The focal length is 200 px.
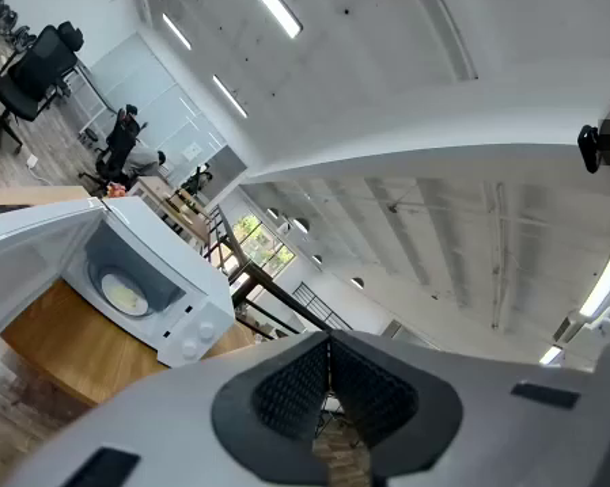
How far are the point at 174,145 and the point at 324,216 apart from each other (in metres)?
4.941

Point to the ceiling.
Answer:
(429, 40)

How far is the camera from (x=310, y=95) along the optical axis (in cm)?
329.5

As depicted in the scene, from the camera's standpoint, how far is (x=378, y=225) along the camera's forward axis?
5.098 meters

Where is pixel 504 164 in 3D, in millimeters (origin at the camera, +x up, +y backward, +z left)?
(342, -639, -890)

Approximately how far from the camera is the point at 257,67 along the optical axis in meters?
3.633

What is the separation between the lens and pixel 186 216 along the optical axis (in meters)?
2.253

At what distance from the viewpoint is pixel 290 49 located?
2.678 m

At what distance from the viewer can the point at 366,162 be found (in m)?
1.438

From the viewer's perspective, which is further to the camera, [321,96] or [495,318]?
[495,318]

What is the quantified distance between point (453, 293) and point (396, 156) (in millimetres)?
5106

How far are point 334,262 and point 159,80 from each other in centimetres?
756.7

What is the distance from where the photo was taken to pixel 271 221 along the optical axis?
22.483ft

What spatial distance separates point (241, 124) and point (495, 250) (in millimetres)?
6341

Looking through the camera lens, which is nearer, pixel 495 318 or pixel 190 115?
pixel 495 318

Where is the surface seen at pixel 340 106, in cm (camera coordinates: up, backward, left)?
(231.4, -299.6, -56.6)

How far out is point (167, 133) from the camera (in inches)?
168.38
